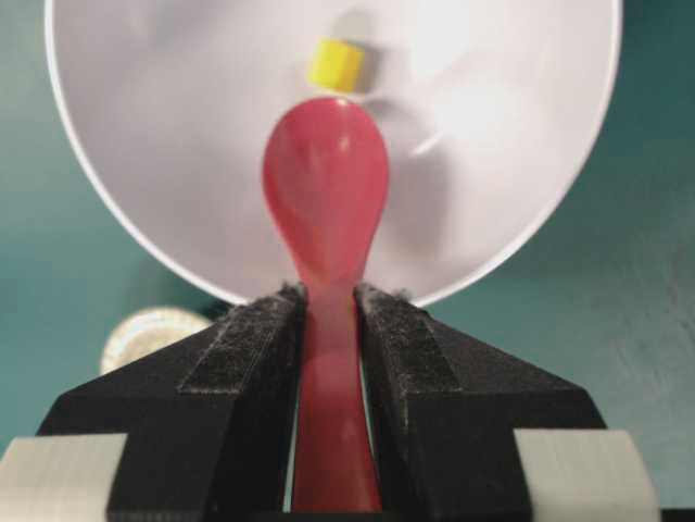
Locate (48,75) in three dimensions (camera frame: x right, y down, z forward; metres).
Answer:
(-0.115, -0.076, 0.274)

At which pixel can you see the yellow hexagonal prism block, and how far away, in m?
[335,64], 0.205 m

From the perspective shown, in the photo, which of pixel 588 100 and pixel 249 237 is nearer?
pixel 588 100

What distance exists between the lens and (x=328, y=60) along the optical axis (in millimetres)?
206

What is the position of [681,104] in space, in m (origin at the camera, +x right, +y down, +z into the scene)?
(0.107, -0.053, 0.223)

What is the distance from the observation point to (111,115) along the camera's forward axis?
8.14 inches

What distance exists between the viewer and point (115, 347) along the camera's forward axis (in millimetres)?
247

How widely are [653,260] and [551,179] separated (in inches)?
3.16

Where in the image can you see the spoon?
(327, 207)

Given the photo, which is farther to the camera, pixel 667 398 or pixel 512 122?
pixel 667 398

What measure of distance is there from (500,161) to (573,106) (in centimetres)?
2.7

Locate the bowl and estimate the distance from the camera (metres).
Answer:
(521, 216), 0.177 metres

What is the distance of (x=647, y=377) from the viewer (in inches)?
9.61

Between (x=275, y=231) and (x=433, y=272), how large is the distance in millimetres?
55

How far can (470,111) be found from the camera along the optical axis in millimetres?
207

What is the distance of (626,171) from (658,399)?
0.081 meters

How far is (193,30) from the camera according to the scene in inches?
8.84

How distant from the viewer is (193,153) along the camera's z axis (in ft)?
0.723

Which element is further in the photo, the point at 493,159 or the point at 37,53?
the point at 37,53

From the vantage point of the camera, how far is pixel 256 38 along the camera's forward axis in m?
0.229
